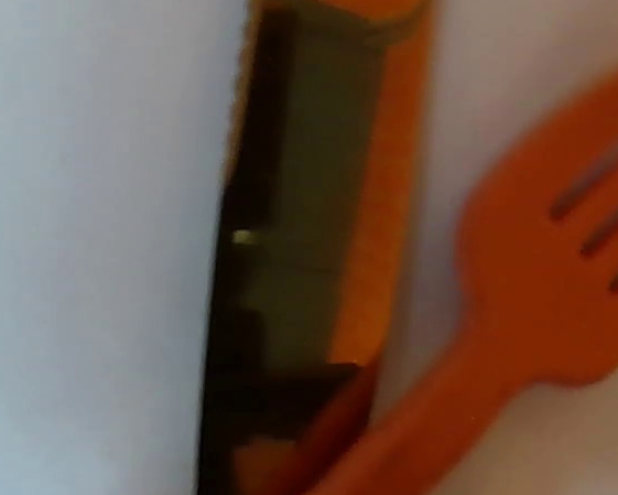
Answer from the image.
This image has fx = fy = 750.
The orange fork at pixel [557, 283] lies at a distance from the knife at pixel [323, 203] of about 23 millimeters.
Point [122, 369] lies at roughly 67 millimeters from the camera.
The direct distance between point [595, 345] and point [358, 100] works out to 33 millimeters.
Relative to the camera, the knife at pixel [323, 203] sits at a depth of 65 millimeters.
The range from the camera to the orange fork at pixel [557, 283] is 68 millimeters.
